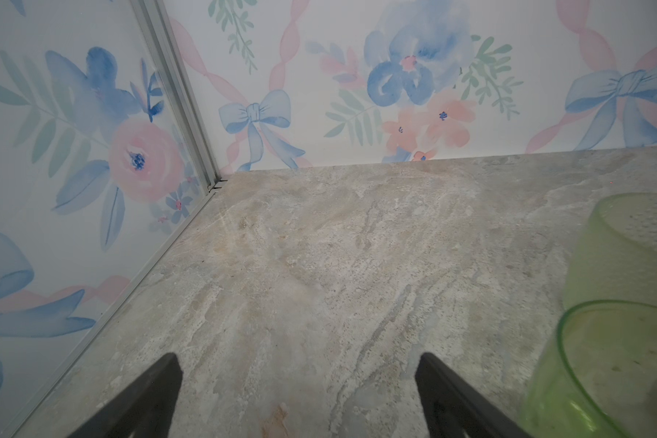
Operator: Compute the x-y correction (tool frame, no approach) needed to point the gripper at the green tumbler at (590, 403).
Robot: Go 10.4 cm to the right and 0.5 cm down.
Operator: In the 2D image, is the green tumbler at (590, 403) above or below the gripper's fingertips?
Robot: In the 2D image, the green tumbler at (590, 403) is below the gripper's fingertips.
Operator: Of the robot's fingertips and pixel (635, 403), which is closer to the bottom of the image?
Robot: Pixel (635, 403) is closer to the bottom edge than the robot's fingertips.
